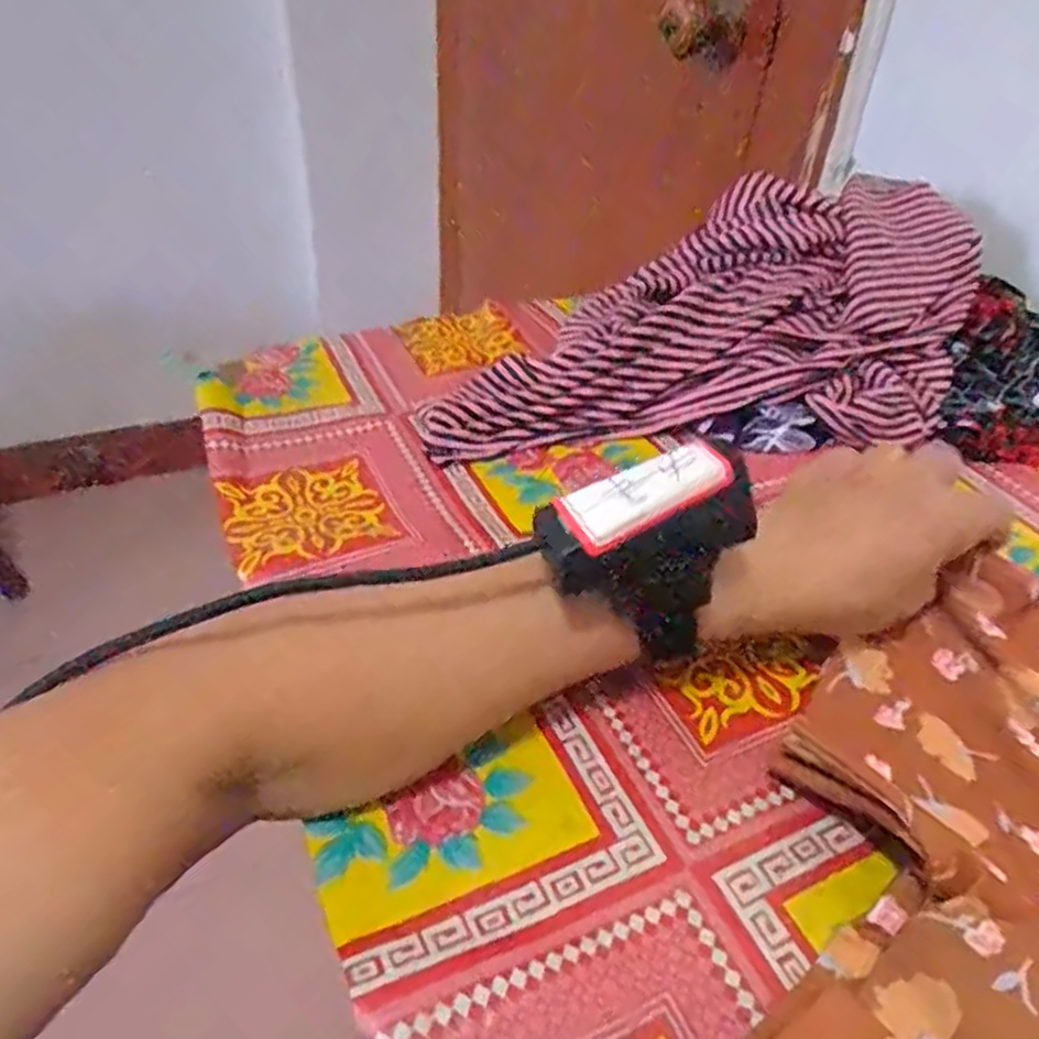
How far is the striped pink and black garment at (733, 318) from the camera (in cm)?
48.7
